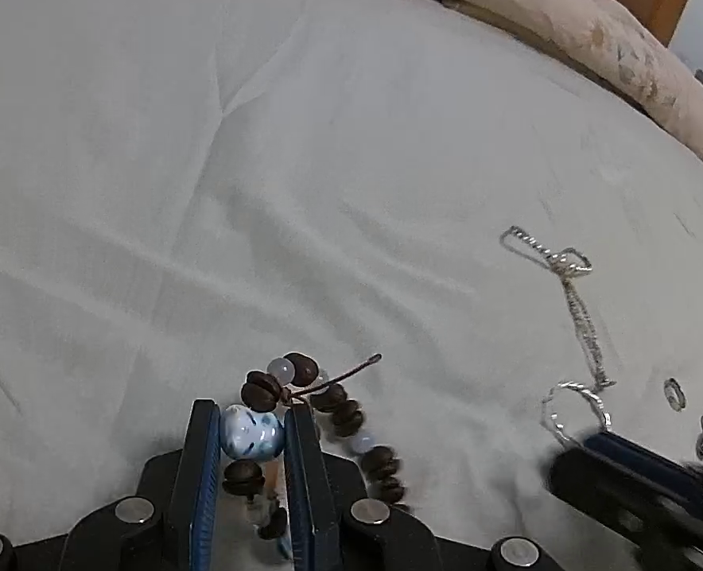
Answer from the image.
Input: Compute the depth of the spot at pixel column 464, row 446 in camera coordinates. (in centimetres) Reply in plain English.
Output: Seen from the camera, the spot at pixel column 464, row 446 lies at a depth of 16.9 cm.
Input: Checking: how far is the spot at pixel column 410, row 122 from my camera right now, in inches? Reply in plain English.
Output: The distance between the lens and the spot at pixel column 410, row 122 is 14.4 in.
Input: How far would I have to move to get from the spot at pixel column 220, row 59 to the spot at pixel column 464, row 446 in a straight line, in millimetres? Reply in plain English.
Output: The vector from the spot at pixel column 220, row 59 to the spot at pixel column 464, row 446 has a length of 328 mm.
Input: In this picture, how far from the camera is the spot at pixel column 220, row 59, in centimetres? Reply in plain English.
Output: The camera sees the spot at pixel column 220, row 59 at a depth of 34.7 cm.
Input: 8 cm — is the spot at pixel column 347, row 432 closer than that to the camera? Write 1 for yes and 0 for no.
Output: 0
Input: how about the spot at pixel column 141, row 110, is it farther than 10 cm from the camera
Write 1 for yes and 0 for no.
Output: 1
